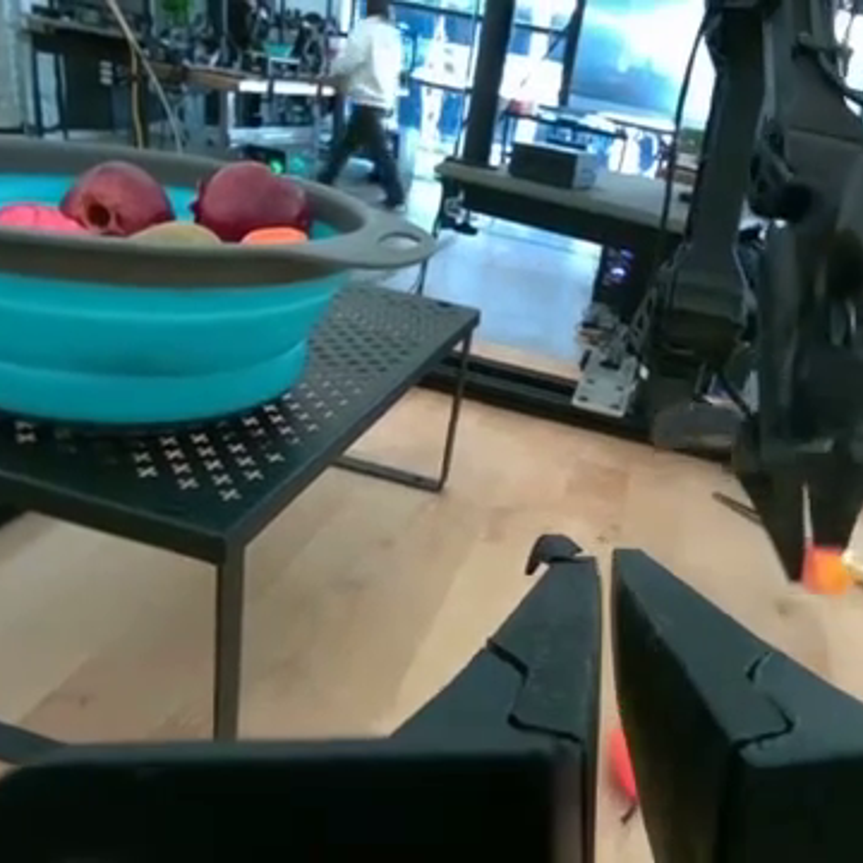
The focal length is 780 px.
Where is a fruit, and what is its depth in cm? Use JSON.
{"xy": [118, 204], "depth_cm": 32.8}
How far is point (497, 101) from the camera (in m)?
1.210
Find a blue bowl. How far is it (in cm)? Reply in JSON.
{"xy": [80, 327], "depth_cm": 24.0}
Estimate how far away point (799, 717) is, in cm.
6.1
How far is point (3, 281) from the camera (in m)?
0.225
